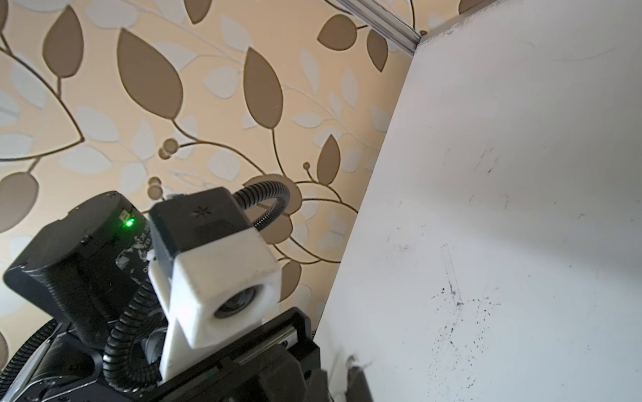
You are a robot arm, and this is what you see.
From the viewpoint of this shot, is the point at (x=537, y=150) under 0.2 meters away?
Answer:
no
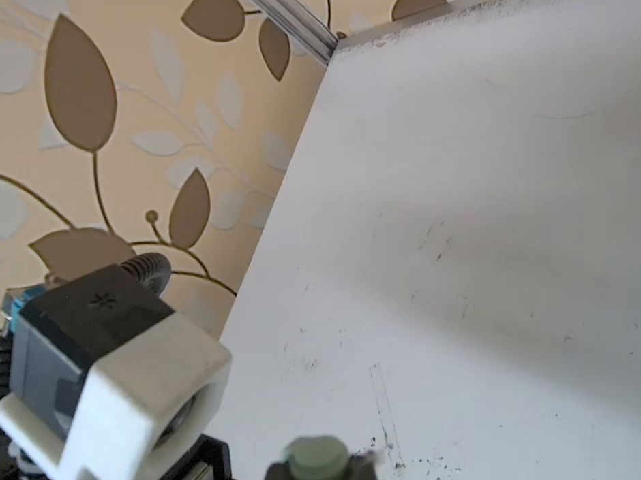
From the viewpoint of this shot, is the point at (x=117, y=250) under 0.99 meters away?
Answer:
yes
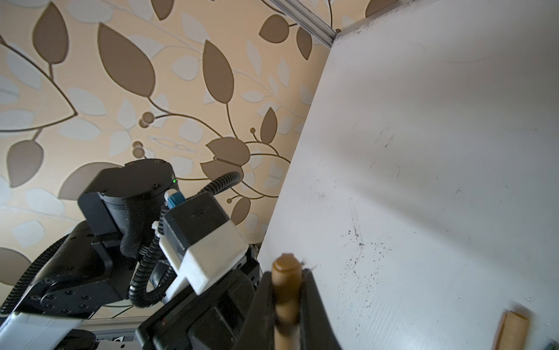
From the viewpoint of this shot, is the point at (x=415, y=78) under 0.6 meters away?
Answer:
yes
